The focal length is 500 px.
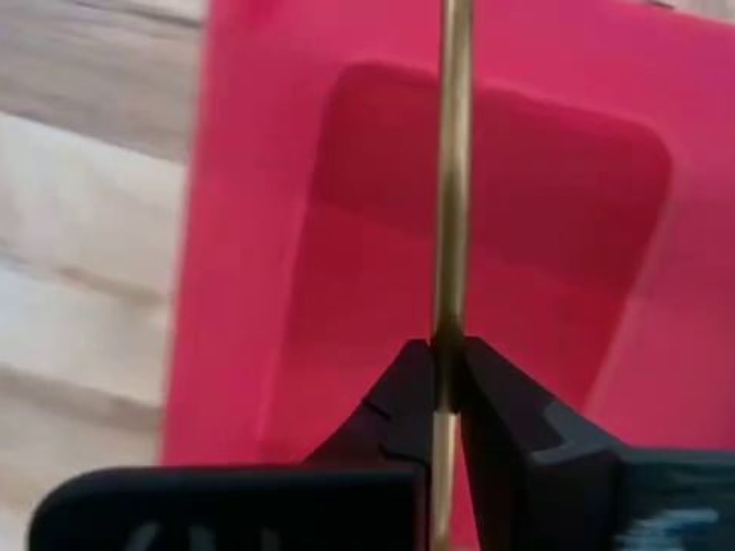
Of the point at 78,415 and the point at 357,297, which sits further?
the point at 78,415

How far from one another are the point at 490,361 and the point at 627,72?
10.3cm

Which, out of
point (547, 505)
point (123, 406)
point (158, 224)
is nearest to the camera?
point (547, 505)

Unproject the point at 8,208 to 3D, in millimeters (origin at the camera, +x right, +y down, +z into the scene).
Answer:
(-116, -22, 167)

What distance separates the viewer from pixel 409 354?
3.73 inches

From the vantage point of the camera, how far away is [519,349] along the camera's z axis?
0.166m

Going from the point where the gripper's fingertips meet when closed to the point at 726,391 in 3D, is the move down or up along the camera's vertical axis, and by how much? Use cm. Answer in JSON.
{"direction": "down", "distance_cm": 2.1}

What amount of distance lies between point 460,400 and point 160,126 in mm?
125

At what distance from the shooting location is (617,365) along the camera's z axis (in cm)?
16.4

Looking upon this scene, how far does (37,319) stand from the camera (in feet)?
0.582

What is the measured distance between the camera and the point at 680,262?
0.500 feet

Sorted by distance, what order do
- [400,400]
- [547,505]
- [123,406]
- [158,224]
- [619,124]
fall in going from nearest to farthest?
[547,505]
[400,400]
[619,124]
[158,224]
[123,406]

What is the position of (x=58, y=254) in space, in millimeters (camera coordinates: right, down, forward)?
(-102, -7, 170)

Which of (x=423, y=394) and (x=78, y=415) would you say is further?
(x=78, y=415)

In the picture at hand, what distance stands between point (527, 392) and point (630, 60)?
113 millimetres

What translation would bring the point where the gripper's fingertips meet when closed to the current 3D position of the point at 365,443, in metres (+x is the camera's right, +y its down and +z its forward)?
(-0.017, 0.002, -0.046)

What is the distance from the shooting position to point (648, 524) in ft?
0.114

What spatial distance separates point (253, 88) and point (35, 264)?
3.77 inches

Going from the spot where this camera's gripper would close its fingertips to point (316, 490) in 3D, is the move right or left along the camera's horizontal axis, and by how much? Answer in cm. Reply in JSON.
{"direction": "left", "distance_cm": 2.1}

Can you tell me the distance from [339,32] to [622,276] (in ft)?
0.378

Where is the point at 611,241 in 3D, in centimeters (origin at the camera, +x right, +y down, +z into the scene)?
(7.7, -1.1, 15.2)

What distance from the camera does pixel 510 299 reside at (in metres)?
0.161

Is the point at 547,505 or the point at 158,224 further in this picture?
the point at 158,224

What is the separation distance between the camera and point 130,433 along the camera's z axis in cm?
18.8

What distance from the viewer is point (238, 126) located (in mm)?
153

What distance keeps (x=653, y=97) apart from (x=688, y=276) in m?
0.058

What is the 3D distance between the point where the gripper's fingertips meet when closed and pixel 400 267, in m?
0.057
